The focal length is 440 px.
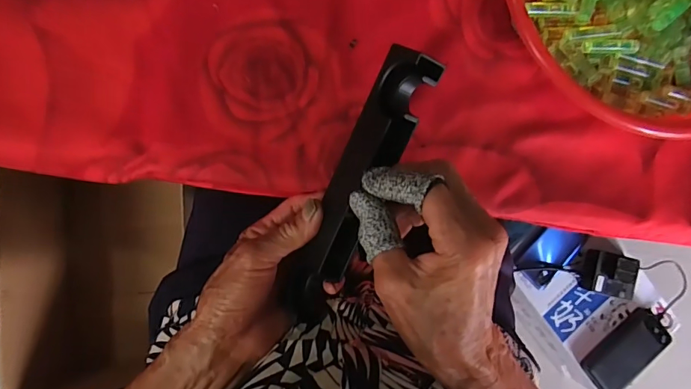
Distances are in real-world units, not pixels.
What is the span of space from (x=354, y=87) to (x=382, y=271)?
139mm

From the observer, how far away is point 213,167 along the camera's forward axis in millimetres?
300

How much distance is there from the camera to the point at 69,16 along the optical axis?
1.006ft

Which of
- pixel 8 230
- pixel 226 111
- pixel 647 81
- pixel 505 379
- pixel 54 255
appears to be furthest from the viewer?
pixel 54 255

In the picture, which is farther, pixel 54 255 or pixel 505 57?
pixel 54 255

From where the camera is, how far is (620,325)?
0.756m

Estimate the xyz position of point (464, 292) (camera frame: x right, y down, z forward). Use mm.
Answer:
(61, 50, 225)

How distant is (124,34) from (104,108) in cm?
5.3

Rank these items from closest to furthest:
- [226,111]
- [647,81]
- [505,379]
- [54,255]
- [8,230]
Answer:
[505,379]
[226,111]
[647,81]
[8,230]
[54,255]

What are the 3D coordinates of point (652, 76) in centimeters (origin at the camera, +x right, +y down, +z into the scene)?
(23.5, -9.0, 33.4)

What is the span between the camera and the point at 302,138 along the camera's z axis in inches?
12.14

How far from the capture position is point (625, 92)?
0.328 metres

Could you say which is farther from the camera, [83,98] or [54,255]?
[54,255]

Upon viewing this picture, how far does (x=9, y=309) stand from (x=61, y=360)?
0.158 metres

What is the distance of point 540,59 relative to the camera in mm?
308

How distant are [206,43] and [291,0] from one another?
67 mm

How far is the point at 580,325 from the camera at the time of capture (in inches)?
29.52

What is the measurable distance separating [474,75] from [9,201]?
2.040ft

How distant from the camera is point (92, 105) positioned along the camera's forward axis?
0.304 meters

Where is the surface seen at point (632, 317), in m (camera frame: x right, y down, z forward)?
(0.499, 0.214, 0.754)

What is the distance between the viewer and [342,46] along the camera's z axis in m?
0.315

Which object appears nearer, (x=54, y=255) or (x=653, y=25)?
(x=653, y=25)

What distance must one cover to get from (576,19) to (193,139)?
0.290 meters
